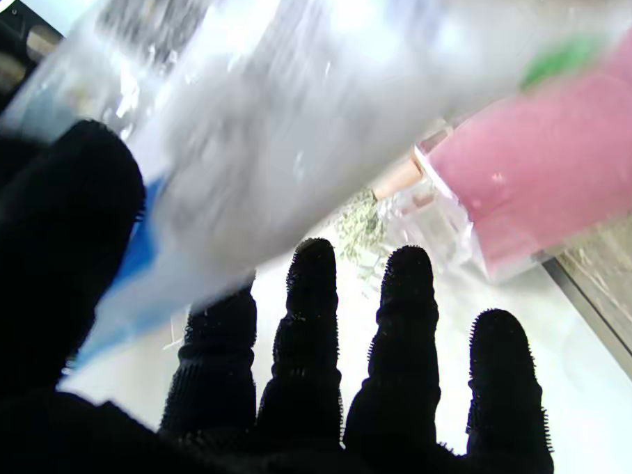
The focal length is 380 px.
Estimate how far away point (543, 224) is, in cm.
16.2
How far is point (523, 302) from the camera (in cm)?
51.7
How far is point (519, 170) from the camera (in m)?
0.155
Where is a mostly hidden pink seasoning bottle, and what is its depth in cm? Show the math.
Position in the image: (564, 152)
Opposite edges: (557, 83), (629, 210)
Span in the image = √((629 - 557)² + (210 - 83)²) = 146 px
Actual span ≈ 6.2 cm
Depth = focal length · actual span / span in the image = 380 · 6.2 / 146 = 16.1 cm
